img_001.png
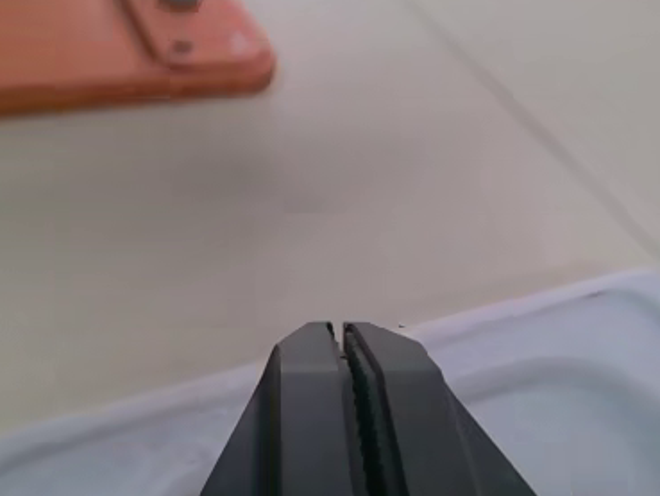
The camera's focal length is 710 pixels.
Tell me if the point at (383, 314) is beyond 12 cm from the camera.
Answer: yep
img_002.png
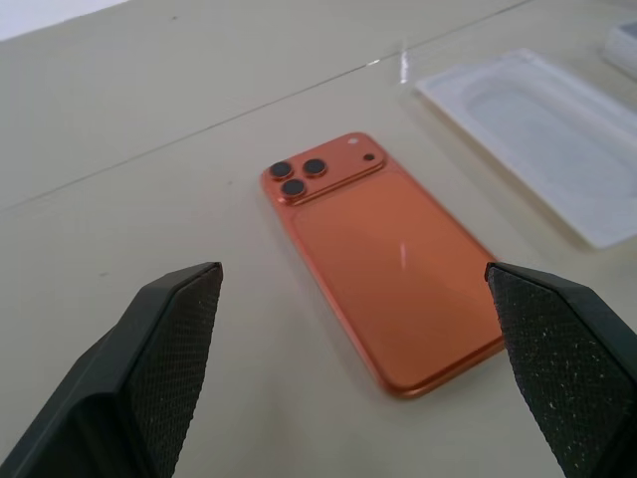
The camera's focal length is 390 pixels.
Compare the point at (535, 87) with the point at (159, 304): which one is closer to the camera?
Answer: point at (159, 304)
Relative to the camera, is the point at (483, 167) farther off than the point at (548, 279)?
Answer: yep
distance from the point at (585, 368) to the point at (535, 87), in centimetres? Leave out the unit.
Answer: 25.5
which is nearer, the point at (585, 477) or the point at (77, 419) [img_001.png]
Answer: point at (77, 419)
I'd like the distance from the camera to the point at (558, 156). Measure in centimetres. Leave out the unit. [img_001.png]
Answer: 24.7
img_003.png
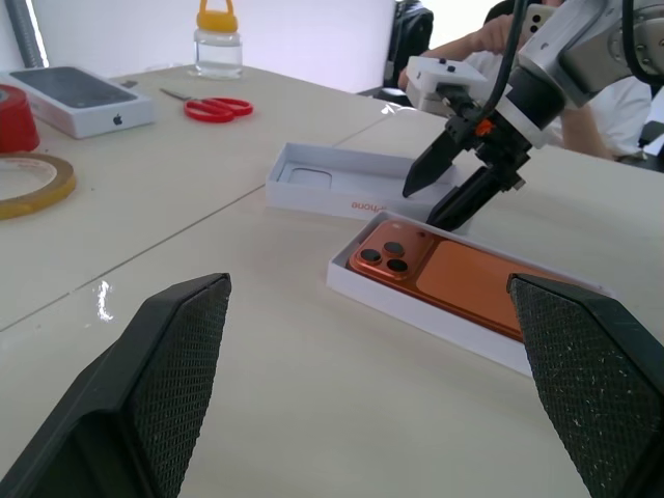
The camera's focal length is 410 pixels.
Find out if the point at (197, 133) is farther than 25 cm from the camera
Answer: yep
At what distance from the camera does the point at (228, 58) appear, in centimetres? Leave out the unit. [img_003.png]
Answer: 67.1
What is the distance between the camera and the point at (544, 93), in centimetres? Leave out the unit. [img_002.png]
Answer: 25.6
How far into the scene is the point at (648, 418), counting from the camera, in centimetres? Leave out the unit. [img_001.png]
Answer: 16.4
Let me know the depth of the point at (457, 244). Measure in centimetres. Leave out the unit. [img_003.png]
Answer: 29.8
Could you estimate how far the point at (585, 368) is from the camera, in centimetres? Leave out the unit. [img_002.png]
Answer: 6.5
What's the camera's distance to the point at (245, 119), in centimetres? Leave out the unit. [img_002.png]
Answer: 29.6
